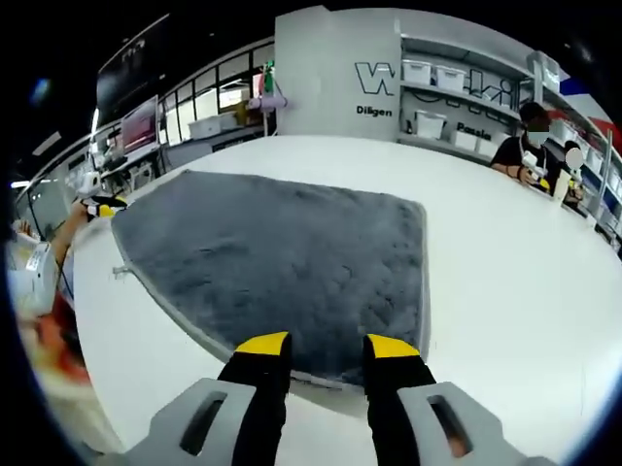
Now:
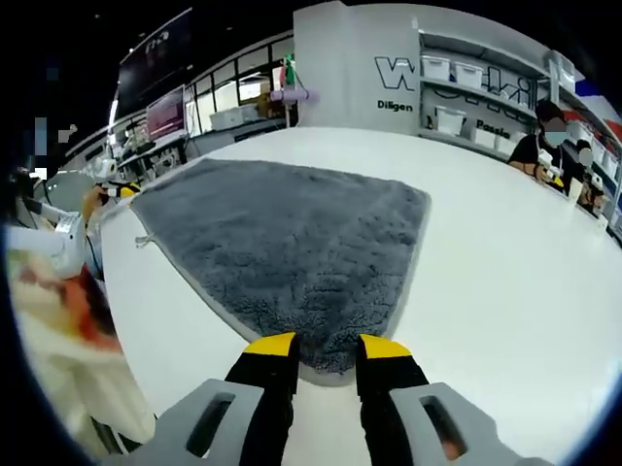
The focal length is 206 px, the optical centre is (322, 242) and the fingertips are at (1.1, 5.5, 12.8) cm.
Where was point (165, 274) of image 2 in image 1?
[147, 309]
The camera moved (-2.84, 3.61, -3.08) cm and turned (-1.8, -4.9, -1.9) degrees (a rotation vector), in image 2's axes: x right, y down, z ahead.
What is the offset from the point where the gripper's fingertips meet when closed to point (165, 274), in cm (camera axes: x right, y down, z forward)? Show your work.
Match in image 1: (147, 309)
Lens distortion: too large to triangulate
Depth ~ 19.2 cm
Right of the camera ~ -18.9 cm
Down from the camera ~ 3.8 cm
Offset = (right, down, depth) - fingertips = (-18.9, 3.8, 19.2) - (1.1, 5.5, 12.8) = (-20.0, -1.7, 6.4) cm
Between the fingers? no
